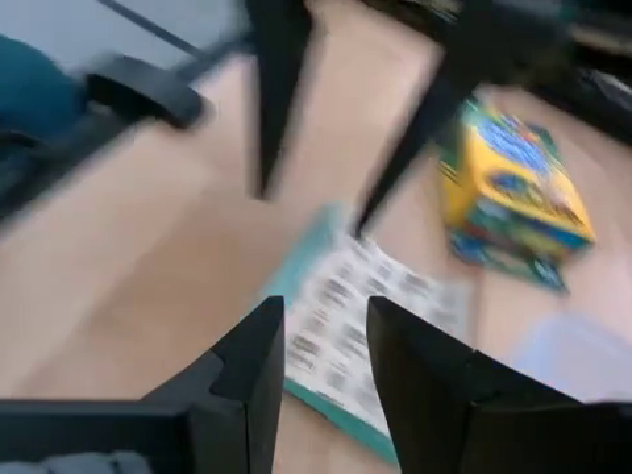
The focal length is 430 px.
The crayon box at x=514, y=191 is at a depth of 23.0 cm.
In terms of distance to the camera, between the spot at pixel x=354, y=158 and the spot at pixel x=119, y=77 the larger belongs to the spot at pixel x=354, y=158.
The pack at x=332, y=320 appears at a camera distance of 17.1 cm.
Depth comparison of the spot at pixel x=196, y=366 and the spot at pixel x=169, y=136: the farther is the spot at pixel x=169, y=136.
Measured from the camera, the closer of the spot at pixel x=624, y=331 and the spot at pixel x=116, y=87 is the spot at pixel x=116, y=87.
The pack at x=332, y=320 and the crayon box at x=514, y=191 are 12.6 cm apart.
